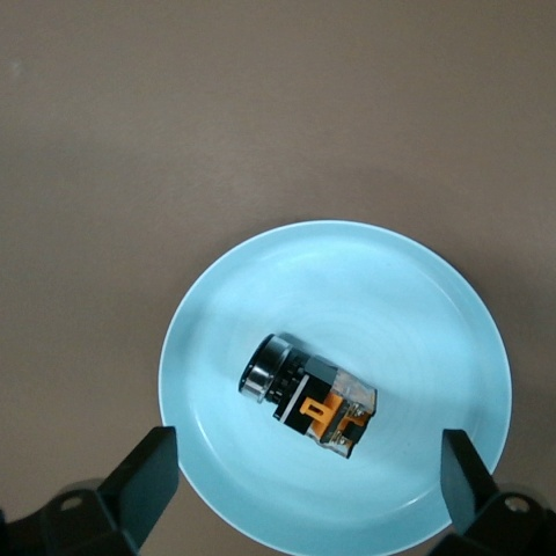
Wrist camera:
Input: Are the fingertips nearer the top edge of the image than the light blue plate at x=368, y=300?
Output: no
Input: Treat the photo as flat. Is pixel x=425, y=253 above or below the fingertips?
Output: above
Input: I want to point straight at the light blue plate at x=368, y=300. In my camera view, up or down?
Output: up
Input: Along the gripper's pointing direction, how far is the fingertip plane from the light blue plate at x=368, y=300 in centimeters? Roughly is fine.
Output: 8
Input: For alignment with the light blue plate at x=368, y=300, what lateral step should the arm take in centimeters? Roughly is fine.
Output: 3 to the right
